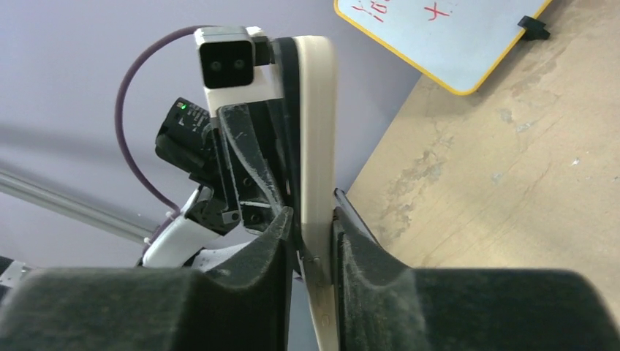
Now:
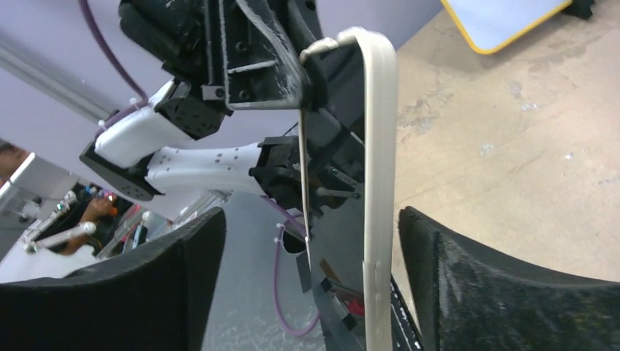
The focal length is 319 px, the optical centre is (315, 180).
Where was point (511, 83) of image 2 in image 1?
[500, 112]
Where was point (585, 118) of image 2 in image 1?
[577, 121]
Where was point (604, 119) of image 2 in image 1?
[596, 117]
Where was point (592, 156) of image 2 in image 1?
[598, 155]
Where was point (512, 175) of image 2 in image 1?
[528, 195]
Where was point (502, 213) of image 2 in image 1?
[531, 236]
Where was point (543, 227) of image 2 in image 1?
[576, 239]
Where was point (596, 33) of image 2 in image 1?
[559, 47]
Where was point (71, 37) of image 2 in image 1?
[127, 182]
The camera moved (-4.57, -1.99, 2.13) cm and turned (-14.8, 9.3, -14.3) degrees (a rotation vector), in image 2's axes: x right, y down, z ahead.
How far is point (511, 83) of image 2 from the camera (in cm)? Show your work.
Match in image 1: (500, 112)
Lens distortion: small
Corrected for the turn = (500, 112) rotated by (14.8, -9.3, 14.3) degrees = (467, 72)
Disparity in x = 467 - 511 = -44 px
Pixels from centre = 467 - 315 = 152 px
Depth = (focal length * move right - pixels from centre * move ahead) / disparity = (319 * (-4.57) - 152 * 2.13) / (-44) = (-1457.83 - 323.76) / (-44) = -1781.59 / (-44) = 40.5 cm
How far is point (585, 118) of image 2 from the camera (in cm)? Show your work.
Match in image 1: (577, 121)
Lens distortion: small
Corrected for the turn = (577, 121) rotated by (14.8, -9.3, 14.3) degrees = (527, 102)
Disparity in x = 527 - 585 = -58 px
Pixels from centre = 527 - 315 = 212 px
Depth = (focal length * move right - pixels from centre * move ahead) / disparity = (319 * (-4.57) - 212 * 2.13) / (-58) = (-1457.83 - 451.56) / (-58) = -1909.39 / (-58) = 32.9 cm
